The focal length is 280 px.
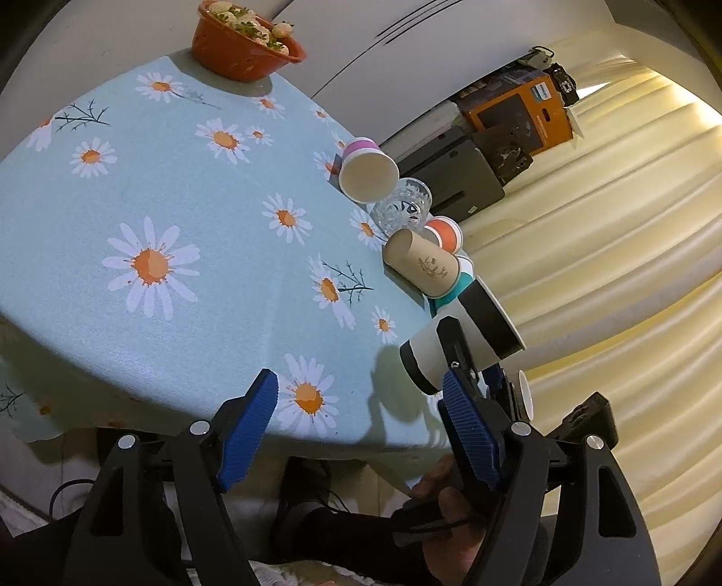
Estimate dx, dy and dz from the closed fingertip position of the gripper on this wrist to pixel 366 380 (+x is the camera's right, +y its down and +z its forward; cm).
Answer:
(0.4, 3.3, 10.3)

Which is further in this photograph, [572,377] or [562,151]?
[562,151]

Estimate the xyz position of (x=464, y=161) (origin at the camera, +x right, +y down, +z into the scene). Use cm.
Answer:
(46.9, -64.0, 109.5)

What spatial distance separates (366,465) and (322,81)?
5.765ft

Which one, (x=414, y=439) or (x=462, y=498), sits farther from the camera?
(x=414, y=439)

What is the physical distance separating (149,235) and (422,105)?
1655 millimetres

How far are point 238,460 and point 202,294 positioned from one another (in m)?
0.113

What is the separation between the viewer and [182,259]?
14.6cm

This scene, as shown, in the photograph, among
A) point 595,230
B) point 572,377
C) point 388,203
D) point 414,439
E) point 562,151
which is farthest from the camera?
point 562,151

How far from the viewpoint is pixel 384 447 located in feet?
0.721

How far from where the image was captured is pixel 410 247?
1.025 feet

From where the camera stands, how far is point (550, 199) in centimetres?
106.2

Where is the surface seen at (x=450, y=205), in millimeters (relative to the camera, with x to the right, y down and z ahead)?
(445, -484, 1297)

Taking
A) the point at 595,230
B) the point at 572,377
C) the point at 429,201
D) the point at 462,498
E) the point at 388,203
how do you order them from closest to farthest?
the point at 462,498, the point at 388,203, the point at 429,201, the point at 572,377, the point at 595,230

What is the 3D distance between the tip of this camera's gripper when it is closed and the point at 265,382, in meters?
0.047

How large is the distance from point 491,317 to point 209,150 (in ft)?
0.872

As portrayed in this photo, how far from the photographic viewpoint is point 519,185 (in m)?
1.209

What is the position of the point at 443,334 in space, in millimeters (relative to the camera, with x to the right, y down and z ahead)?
(61, 25, 200)

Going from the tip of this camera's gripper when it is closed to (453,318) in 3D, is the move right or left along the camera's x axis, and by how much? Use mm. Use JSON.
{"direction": "right", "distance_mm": 68}

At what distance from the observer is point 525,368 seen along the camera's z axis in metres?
0.896

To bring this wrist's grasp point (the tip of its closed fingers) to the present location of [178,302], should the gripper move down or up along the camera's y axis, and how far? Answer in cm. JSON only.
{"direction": "up", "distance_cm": 3.4}

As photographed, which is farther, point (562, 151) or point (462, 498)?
point (562, 151)

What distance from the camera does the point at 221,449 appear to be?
67mm

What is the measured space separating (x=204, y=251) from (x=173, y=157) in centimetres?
9.0

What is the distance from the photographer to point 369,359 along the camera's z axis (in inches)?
9.76

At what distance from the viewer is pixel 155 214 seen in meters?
0.138

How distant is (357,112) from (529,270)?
1.254m
